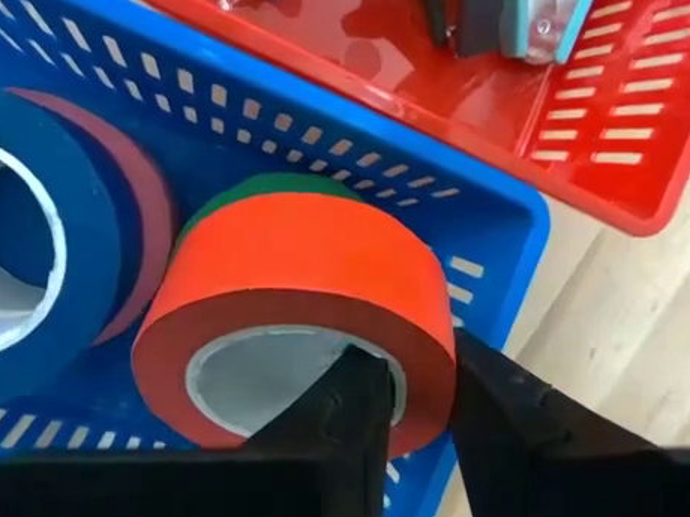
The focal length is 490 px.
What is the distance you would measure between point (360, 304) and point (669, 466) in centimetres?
5.1

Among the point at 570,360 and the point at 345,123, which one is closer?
the point at 345,123

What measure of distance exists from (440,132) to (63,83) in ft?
0.387

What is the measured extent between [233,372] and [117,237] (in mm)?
44

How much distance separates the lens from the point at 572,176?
151 mm

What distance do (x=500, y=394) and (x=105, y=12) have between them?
0.352ft

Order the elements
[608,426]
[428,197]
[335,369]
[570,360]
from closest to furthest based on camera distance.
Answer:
1. [608,426]
2. [335,369]
3. [428,197]
4. [570,360]

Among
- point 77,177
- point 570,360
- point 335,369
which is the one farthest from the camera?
point 570,360

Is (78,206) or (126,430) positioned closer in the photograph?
(78,206)

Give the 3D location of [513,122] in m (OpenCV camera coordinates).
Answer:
(0.066, -0.053, 0.186)

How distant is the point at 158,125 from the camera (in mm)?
164

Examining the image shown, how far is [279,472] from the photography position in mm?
35

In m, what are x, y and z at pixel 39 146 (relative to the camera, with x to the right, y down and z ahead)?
(-0.066, -0.024, 0.109)

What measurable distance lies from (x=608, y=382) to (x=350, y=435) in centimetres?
21.5

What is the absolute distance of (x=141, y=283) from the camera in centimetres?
13.7

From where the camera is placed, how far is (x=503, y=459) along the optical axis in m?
0.067

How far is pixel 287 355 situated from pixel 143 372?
2.7 centimetres

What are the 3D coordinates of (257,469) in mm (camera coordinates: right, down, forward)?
(-6, 15, 35)

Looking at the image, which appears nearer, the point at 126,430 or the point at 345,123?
the point at 345,123

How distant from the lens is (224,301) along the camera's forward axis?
0.080 m

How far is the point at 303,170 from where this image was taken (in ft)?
0.542

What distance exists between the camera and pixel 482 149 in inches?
4.96

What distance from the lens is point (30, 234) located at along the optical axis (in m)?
0.153
